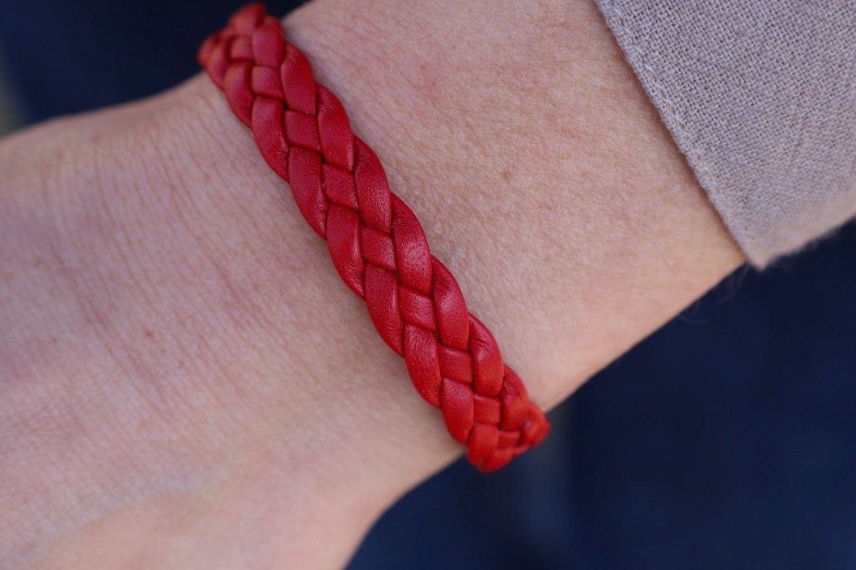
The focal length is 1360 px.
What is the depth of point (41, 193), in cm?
17.3
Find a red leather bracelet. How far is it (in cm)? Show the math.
Position in the image: (374, 237)
Endpoints: (230, 19), (517, 454)
Size in pixels = sqrt((517 - 230)^2 + (454 - 19)^2) = 521 px
Real size: about 6.2 cm
Depth = focal length * real size / size in pixels = 1360 * 6.2 / 521 = 16.2 cm
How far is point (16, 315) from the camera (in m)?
0.168
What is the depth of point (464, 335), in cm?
16.1
